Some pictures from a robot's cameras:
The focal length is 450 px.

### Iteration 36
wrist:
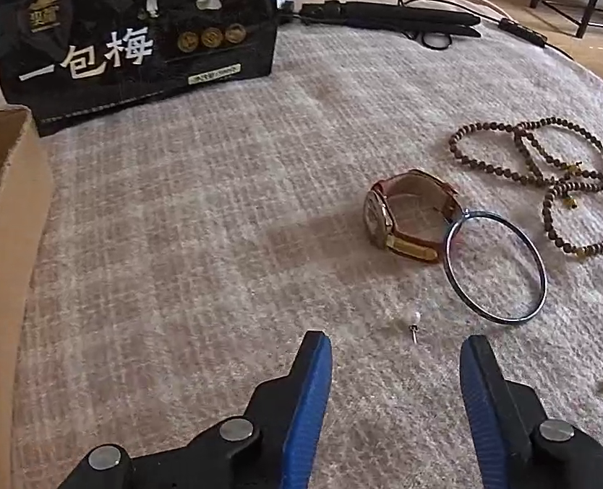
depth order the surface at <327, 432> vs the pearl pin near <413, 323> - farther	pearl pin near <413, 323>
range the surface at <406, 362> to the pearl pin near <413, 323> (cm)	2.3

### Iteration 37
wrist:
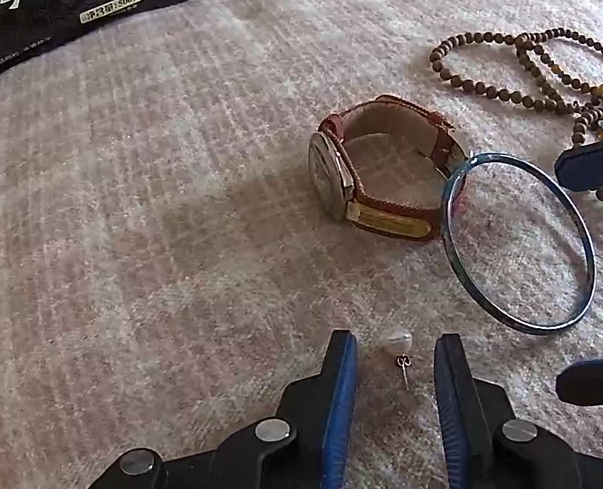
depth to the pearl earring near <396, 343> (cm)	12.9
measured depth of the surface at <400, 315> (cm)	13.5
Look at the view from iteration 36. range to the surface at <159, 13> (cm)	30.2
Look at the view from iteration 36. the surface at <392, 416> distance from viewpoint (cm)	18.2
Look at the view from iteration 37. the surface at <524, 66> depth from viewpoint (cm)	21.6
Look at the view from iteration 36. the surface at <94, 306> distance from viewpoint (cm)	21.6
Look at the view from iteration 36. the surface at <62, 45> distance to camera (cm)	27.8
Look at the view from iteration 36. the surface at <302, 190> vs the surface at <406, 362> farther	surface at <302, 190>
